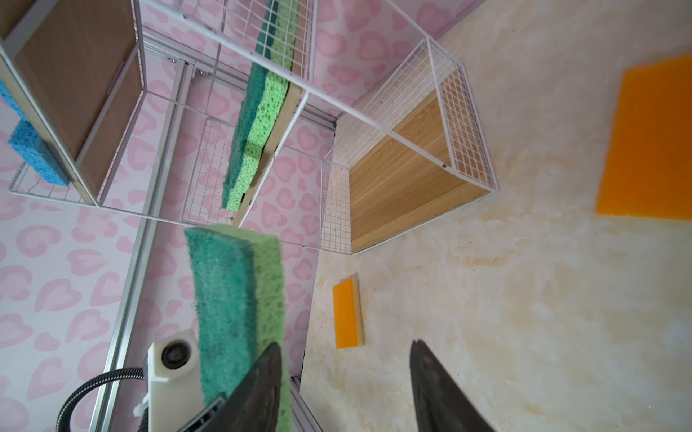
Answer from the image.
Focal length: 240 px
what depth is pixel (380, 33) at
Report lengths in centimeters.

46.9

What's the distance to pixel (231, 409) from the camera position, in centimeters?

6.3

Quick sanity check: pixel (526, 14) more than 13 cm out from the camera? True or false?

true

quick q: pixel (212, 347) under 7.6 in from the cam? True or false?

true

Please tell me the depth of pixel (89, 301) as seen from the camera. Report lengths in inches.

19.6

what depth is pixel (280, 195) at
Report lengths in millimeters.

713

